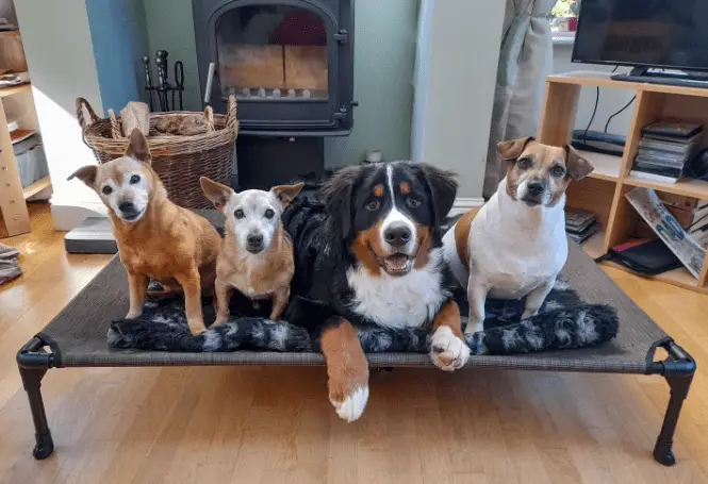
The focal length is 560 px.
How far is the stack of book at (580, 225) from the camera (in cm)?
276.8
